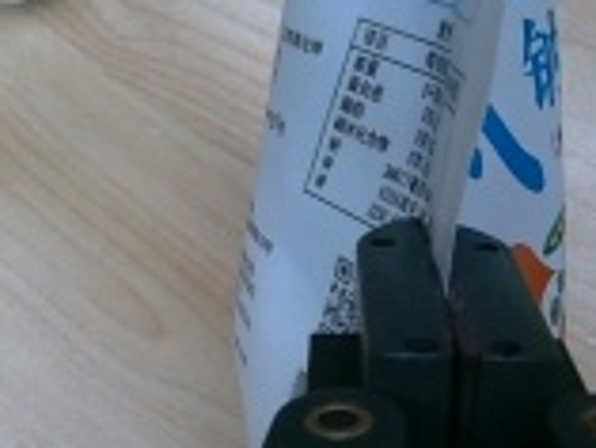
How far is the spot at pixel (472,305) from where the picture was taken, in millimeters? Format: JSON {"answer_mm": 88}
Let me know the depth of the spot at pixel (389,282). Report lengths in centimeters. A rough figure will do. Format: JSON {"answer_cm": 9}
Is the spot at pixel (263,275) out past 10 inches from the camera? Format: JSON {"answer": false}
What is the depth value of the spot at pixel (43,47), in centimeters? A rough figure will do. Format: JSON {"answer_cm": 23}
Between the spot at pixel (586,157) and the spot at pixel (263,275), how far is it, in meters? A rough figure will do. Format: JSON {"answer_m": 0.11}
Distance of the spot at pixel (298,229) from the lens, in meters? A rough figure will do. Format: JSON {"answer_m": 0.15}
